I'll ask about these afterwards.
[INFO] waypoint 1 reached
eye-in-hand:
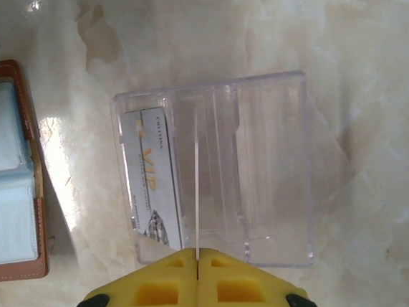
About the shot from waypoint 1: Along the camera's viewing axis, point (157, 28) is 0.194 m out.
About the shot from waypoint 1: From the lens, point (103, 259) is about 0.219 m away.
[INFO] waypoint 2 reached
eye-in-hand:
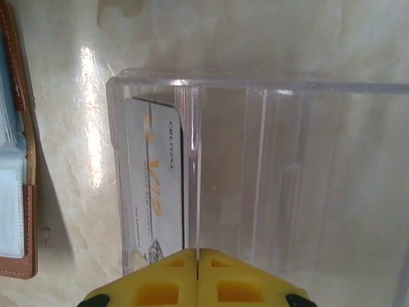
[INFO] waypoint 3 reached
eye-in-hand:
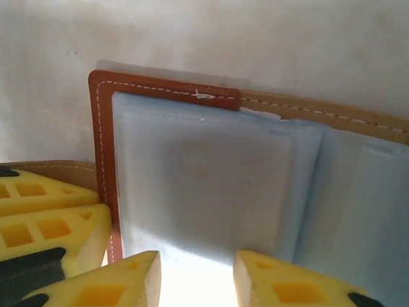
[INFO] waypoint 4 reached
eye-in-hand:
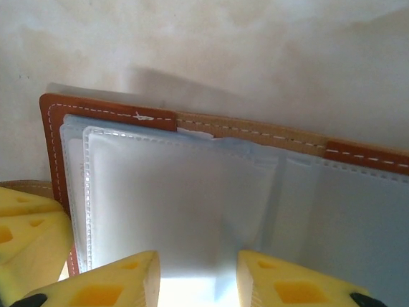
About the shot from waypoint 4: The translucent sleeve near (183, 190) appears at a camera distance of 0.091 m.
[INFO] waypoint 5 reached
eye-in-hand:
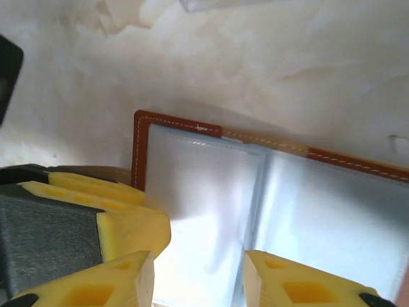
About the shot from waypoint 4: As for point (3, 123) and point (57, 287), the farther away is point (3, 123).
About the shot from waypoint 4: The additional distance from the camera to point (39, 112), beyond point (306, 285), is 0.044 m.
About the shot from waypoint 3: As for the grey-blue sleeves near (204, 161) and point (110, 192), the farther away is point (110, 192).
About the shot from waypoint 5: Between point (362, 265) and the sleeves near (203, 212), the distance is 0.079 m.
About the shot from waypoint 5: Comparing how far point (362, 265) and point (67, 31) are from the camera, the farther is point (67, 31).
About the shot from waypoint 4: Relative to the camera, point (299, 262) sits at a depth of 0.090 m.
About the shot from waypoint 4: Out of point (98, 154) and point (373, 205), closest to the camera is point (373, 205).
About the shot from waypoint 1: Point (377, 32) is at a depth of 0.193 m.
